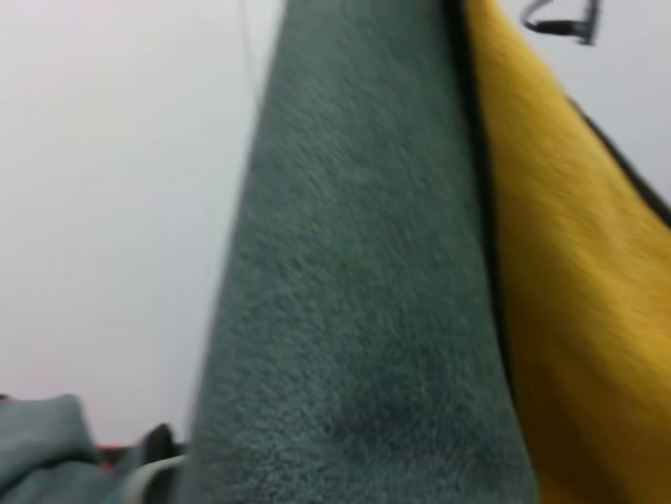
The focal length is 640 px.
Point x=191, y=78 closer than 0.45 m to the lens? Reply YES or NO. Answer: NO.
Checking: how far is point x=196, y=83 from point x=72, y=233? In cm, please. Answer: 19.5 cm.
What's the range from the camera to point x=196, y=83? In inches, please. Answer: 23.0 in.
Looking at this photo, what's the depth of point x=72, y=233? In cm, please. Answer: 46.3 cm.
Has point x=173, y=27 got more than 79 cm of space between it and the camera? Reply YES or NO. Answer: NO.
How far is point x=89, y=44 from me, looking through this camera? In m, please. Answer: 0.509 m.
